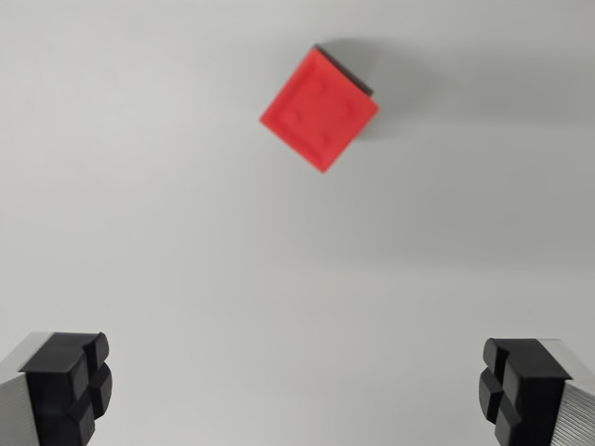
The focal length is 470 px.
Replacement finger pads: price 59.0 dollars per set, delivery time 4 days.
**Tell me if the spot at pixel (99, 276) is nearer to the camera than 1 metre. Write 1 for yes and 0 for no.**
1

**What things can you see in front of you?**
I can see a red block-like object on a pale grey surface, and my two black gripper fingers.

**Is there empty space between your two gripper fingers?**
Yes, there is.

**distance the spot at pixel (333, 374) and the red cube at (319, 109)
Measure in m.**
roughly 0.289 metres

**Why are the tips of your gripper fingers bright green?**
They aren't green; they're black.

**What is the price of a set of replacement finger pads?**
A set of replacement finger pads costs 59.0 dollars.

